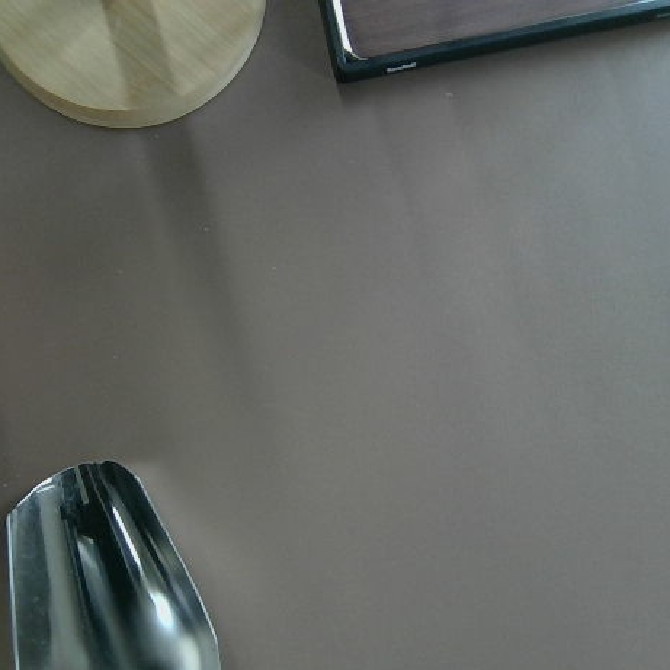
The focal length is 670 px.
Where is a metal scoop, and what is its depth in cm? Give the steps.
Pixel: (109, 618)
Opposite edges: (10, 586), (190, 578)
Span in pixels = √((190 - 10)² + (586 - 578)²) = 180 px
Real span ≈ 8.9 cm
Distance = focal length × real span / span in pixels = 670 × 8.9 / 180 = 33.1 cm
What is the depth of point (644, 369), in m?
0.363
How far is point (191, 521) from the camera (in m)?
0.360
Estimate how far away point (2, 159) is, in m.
0.360
